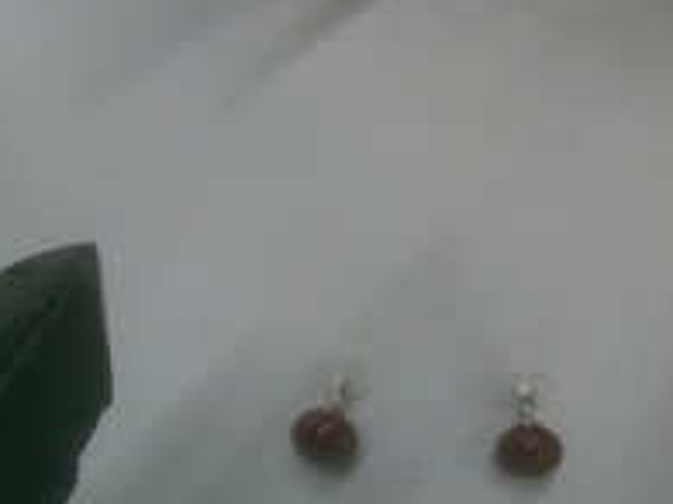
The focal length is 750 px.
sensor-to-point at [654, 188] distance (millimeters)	172
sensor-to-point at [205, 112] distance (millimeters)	164
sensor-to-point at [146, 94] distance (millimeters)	164
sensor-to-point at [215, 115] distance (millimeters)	164
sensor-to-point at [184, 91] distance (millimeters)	166
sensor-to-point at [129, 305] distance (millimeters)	139
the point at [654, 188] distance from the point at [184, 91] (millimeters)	109
